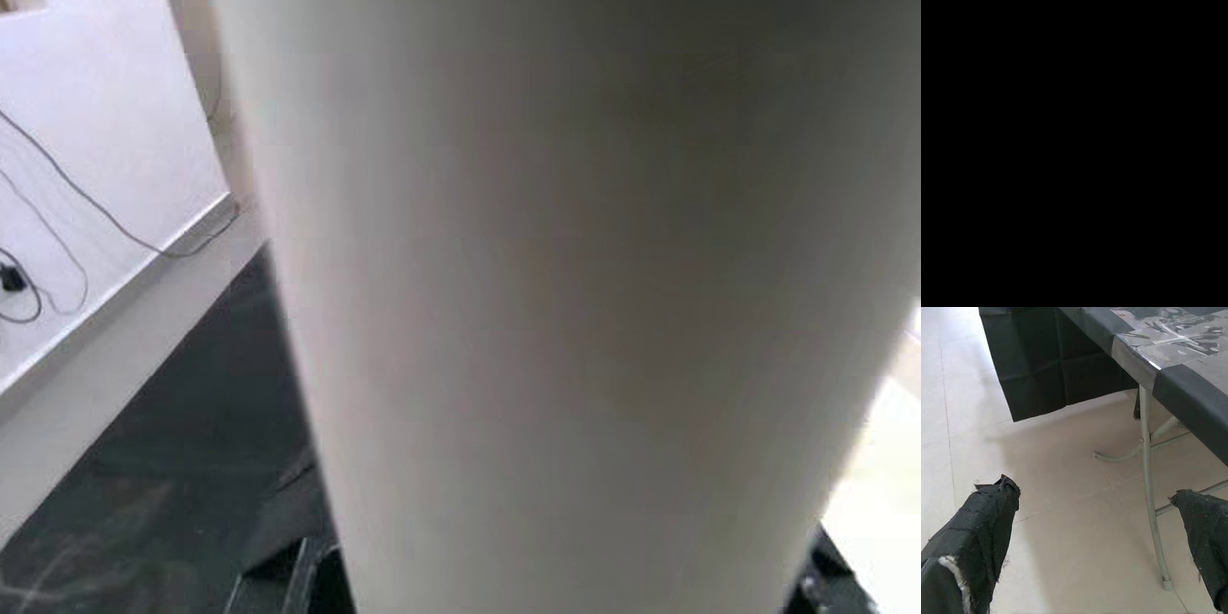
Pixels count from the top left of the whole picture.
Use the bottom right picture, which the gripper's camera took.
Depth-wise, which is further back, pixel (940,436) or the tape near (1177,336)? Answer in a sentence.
When pixel (940,436) and the tape near (1177,336) are compared by camera distance, the farther is pixel (940,436).

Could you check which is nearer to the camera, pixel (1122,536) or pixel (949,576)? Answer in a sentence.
Of pixel (1122,536) and pixel (949,576), the shallower in depth is pixel (949,576).

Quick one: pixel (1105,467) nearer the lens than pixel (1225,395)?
No.

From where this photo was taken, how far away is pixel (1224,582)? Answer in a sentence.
Looking through the camera, pixel (1224,582) is about 7.0 centimeters away.

